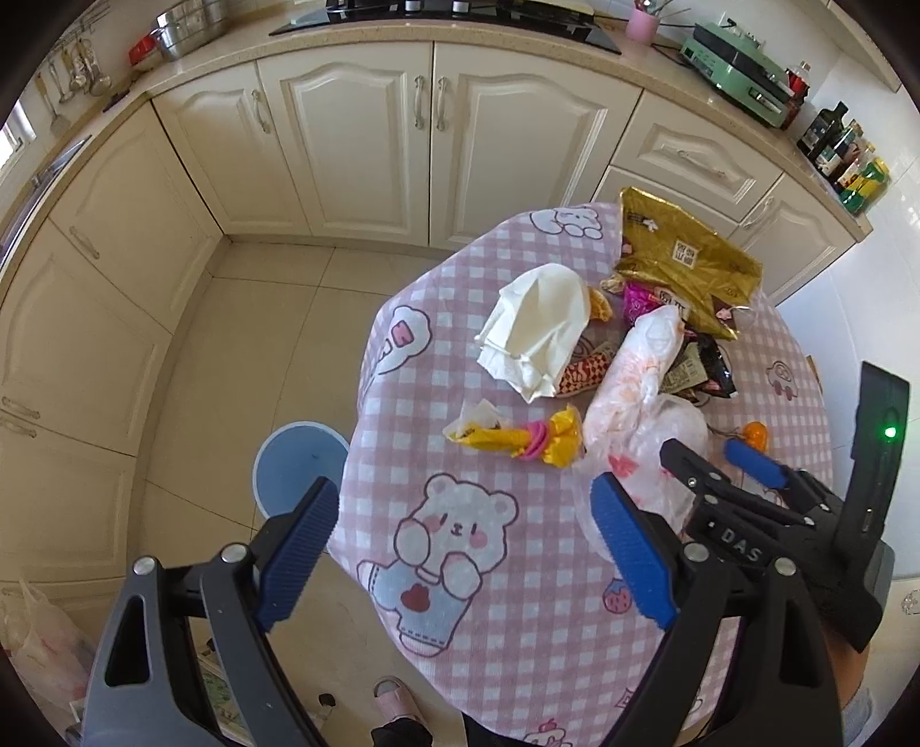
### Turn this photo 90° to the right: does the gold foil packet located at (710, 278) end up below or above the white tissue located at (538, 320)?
below

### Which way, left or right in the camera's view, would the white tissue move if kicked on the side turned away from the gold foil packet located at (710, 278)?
right

